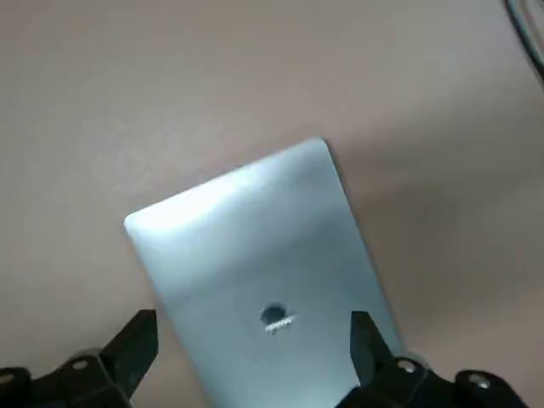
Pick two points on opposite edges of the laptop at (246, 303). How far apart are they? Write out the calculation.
True size ~ 21.3 cm
Edges: (176, 332), (367, 254)
Size in pixels = sqrt((367 - 176)**2 + (332 - 254)**2) = 206 px
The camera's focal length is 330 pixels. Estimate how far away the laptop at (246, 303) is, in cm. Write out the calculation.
Depth = focal length * true size / size in pixels = 330 * 21.3 / 206 = 34.1 cm
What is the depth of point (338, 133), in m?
0.317
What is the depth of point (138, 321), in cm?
12.8
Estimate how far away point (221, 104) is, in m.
0.312
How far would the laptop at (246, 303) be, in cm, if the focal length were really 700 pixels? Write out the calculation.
Depth = focal length * true size / size in pixels = 700 * 21.3 / 206 = 72.4 cm
